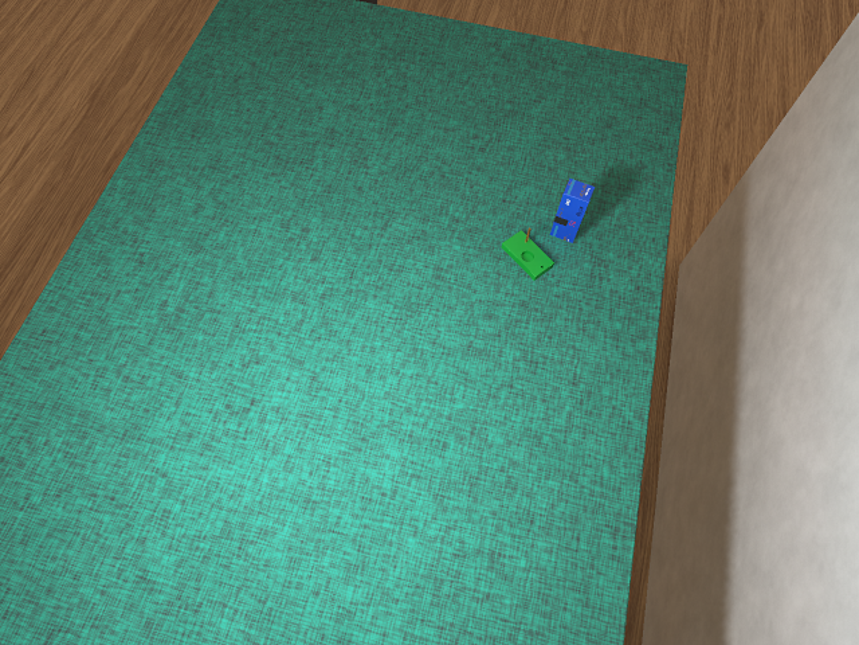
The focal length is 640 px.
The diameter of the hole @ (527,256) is 2.4 cm.
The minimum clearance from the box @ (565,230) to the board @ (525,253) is 4.3 cm.
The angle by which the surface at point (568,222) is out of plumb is 0°.
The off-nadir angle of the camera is 26°.
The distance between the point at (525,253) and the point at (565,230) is 8.4 cm.
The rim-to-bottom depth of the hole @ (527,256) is 0.9 cm.
